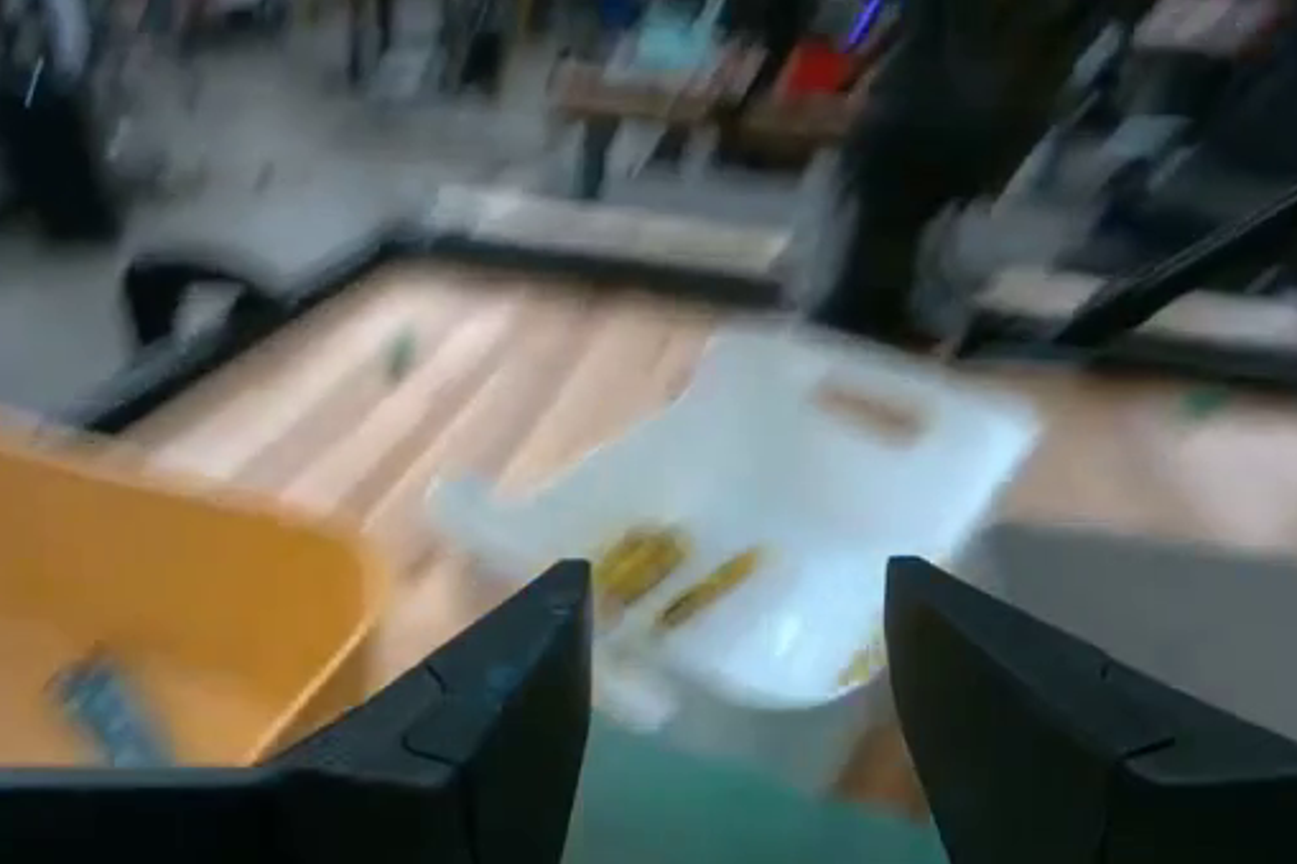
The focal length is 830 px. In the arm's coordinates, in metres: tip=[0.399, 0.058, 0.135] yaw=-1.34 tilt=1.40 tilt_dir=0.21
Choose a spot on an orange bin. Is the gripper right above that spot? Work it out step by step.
Orange bin: at (21, 541)
Going straight down, the gripper lands: below the image
Gap right in the image ≈ -0.215 m
Gap up in the image ≈ 0.132 m
Image right, in the arm's axes = (cos(yaw), sin(yaw)) = (cos(-1.34), sin(-1.34)) = (0.229, -0.973)
Image up, in the arm's axes = (-sin(yaw), cos(yaw)) = (0.973, 0.229)
Move = gap right × image right + gap up × image up = -0.215 × (0.229, -0.973) + 0.132 × (0.973, 0.229) = (0.079, 0.239) m
Goal = tip + move = (0.399, 0.058) + (0.079, 0.239) = (0.478, 0.297) m
Length of the move = √(0.079² + 0.239²) = 0.252 m
Lined up (within 0.02 m)? 0.252 ≥ 0.02, so no
